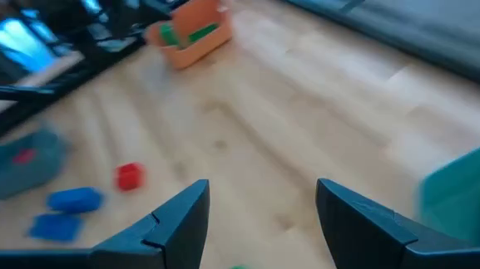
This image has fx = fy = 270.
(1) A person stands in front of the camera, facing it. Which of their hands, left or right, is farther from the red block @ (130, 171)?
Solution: left
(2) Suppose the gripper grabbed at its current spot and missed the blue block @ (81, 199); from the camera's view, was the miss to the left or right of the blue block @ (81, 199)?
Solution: right
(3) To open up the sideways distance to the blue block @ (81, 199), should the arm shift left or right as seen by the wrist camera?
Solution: right
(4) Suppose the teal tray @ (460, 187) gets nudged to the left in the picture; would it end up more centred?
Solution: yes
